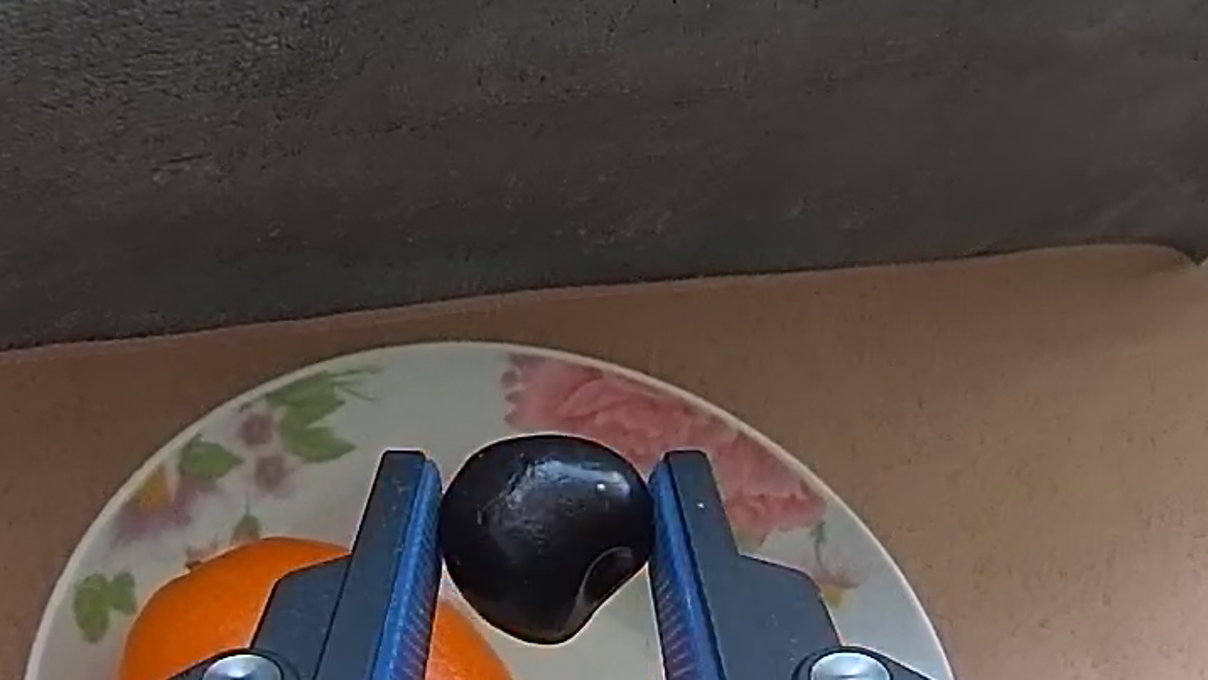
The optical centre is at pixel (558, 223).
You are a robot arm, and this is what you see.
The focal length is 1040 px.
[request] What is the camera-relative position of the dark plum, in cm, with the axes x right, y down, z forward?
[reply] [0.0, 3.4, 10.8]
